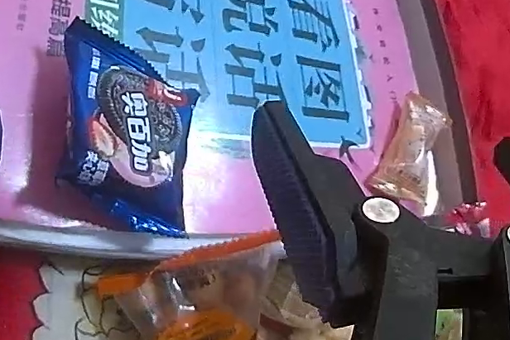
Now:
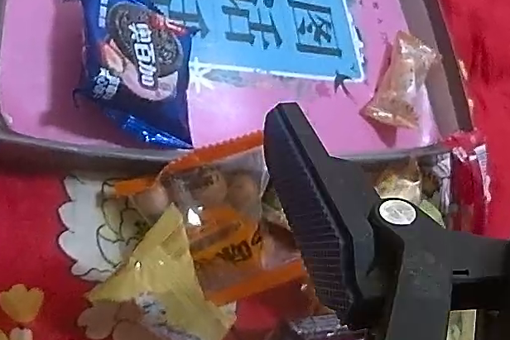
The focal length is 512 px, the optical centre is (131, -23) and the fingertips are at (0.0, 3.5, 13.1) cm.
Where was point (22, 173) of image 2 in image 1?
out of view
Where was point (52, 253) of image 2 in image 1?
out of view
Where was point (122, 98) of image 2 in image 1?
[111, 185]
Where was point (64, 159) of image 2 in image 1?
[42, 250]
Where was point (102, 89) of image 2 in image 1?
[88, 176]
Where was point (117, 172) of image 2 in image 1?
[100, 263]
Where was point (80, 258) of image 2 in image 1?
out of view
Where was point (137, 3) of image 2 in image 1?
[133, 67]
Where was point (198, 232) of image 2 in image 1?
[188, 336]
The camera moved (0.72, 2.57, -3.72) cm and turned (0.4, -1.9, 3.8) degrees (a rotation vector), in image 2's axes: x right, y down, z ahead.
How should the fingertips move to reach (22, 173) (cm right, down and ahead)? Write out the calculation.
Same point in image 1: out of view, so can't triangulate
Depth by eye: about 20.1 cm
Right of the camera: about -4.6 cm
Down from the camera: about 8.2 cm
From the fingertips = (right, down, depth) - fingertips = (-4.6, 8.2, 20.1) - (0.0, 3.5, 13.1) = (-4.6, 4.7, 7.0) cm
If I closed now, would that point be between the fingertips? no
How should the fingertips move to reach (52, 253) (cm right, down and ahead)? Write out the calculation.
Same point in image 1: out of view, so can't triangulate
Depth by eye: about 17.9 cm
Right of the camera: about -3.1 cm
Down from the camera: about 10.9 cm
From the fingertips = (right, down, depth) - fingertips = (-3.1, 10.9, 17.9) - (0.0, 3.5, 13.1) = (-3.1, 7.4, 4.8) cm
If I closed now, would that point be between the fingertips? no
